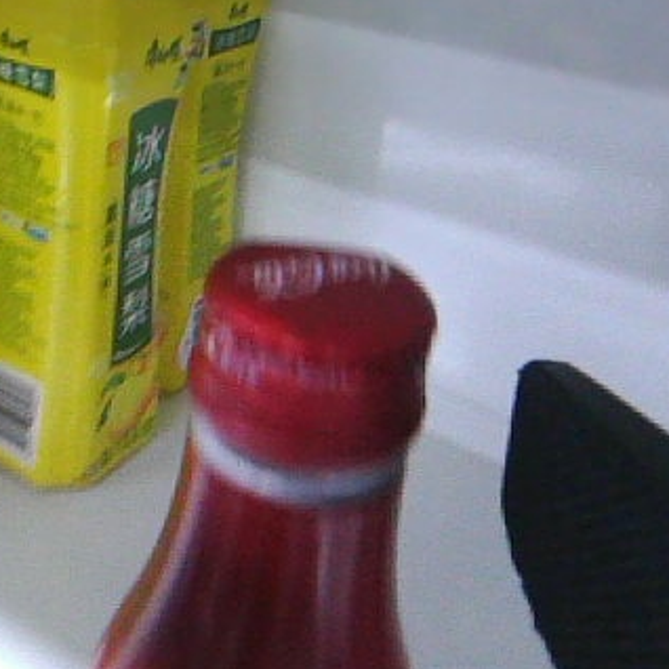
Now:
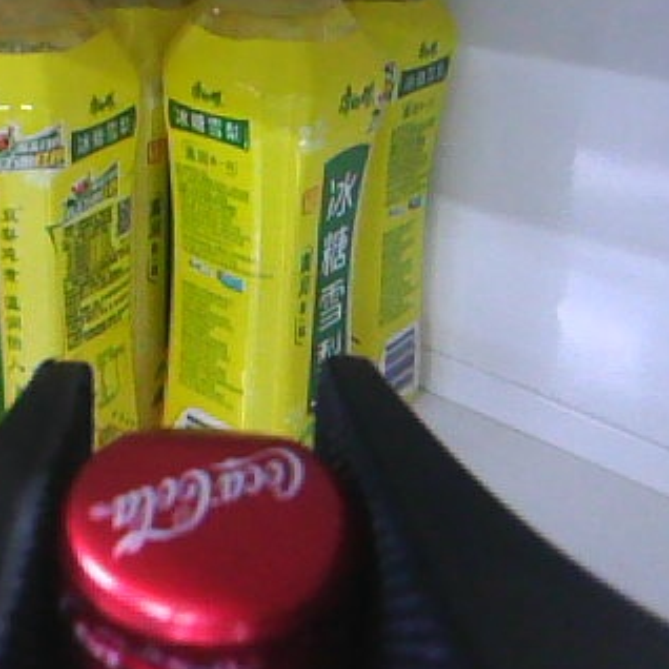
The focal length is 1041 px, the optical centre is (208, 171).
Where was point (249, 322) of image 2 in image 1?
[54, 273]
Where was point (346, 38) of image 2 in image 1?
out of view
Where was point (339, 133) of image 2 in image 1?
[146, 86]
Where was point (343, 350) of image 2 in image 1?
[150, 303]
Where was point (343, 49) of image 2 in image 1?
[152, 4]
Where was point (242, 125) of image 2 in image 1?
[49, 74]
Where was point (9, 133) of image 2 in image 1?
out of view
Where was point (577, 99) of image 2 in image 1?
[379, 67]
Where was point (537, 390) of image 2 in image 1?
hidden
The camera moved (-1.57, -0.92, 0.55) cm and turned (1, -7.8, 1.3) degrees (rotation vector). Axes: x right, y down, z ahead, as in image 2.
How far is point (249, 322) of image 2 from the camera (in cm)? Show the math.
Match in image 1: (54, 273)
Lens distortion: small
Without the rotation = (54, 273) rotated by (-1, 7.8, -1.3) degrees = (199, 292)
Shift in x = 199 - 249 = -50 px
Pixels from centre = 199 - 208 = -9 px
Depth = (focal length · move right - pixels from centre · move ahead) / shift = (1041 · (-1.57) - (-9) · 0.55) / (-50) = (-1634.37 - (-4.95)) / (-50) = -1629.42 / (-50) = 32.6 cm
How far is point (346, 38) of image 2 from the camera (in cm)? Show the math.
Match in image 1: out of view, so can't triangulate
Depth ≈ 32.1 cm
